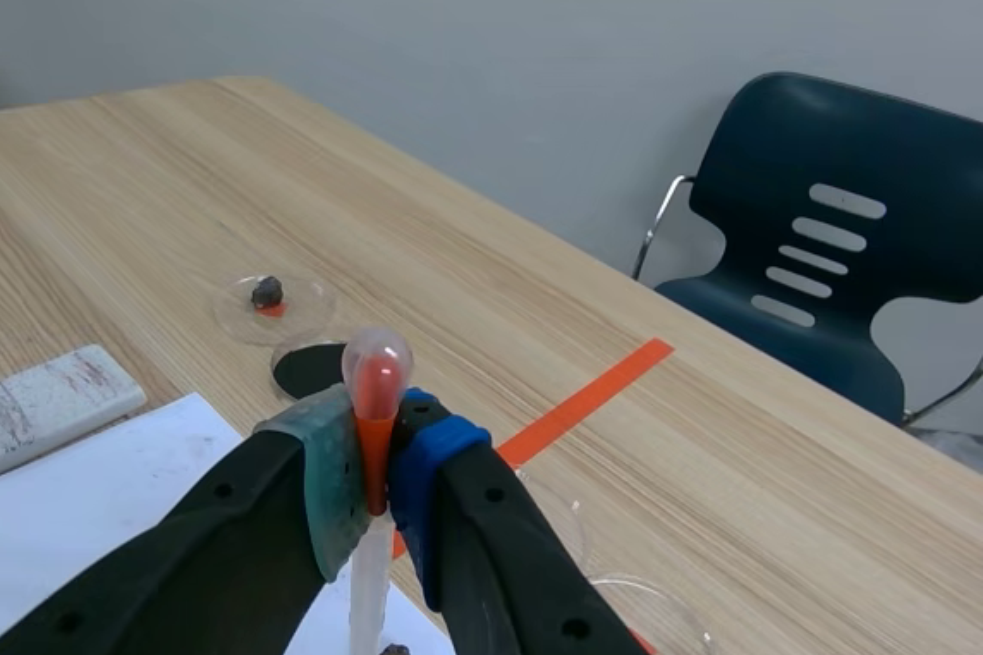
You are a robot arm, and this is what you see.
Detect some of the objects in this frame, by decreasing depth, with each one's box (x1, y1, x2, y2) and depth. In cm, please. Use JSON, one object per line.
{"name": "dark blue plastic chair", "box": [632, 74, 983, 425], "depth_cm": 102.4}
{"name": "clear petri dish", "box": [213, 275, 335, 346], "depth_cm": 52.2}
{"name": "dark brown rock", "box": [251, 275, 284, 309], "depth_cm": 49.9}
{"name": "black round disc", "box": [273, 344, 345, 399], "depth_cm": 46.1}
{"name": "orange tape strip", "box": [394, 339, 674, 557], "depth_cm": 44.0}
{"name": "clear petri dish", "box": [516, 468, 589, 572], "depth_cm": 40.8}

